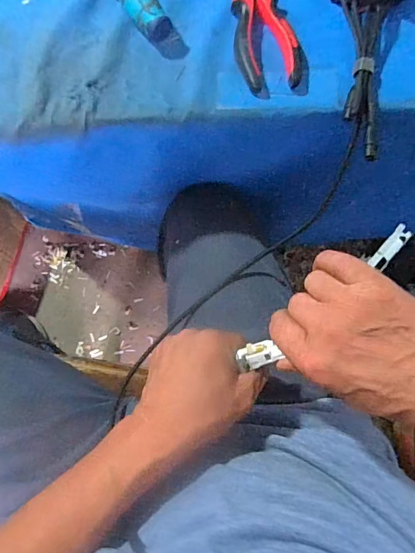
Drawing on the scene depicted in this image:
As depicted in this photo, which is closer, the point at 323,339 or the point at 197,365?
the point at 323,339

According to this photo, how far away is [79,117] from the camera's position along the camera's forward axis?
39.1cm

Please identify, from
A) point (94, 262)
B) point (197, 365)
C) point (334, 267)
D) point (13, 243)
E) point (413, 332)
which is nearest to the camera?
point (413, 332)

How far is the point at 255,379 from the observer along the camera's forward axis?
341mm

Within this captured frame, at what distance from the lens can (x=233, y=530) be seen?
0.277m

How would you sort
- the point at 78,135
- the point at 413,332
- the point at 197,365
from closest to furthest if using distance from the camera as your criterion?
the point at 413,332, the point at 197,365, the point at 78,135

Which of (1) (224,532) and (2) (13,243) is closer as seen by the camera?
(1) (224,532)

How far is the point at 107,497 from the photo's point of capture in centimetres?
28.0

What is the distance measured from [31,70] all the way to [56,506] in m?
0.382

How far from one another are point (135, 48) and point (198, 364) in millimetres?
310

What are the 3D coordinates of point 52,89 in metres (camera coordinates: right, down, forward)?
(-0.151, -0.180, 0.393)

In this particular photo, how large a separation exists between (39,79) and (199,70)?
156mm

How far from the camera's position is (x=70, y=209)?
0.659 m

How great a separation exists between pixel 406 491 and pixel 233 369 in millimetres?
197

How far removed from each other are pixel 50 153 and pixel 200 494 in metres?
0.348

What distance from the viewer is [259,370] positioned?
34.6cm

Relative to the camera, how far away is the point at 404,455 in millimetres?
852

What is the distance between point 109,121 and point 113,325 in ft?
2.145

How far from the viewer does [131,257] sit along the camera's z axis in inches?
39.76

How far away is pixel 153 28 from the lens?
390mm

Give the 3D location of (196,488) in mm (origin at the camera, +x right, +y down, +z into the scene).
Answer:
(-9, 154, 310)

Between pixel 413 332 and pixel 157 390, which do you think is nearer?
pixel 413 332

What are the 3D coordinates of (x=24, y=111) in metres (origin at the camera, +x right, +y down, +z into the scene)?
(-0.175, -0.158, 0.387)
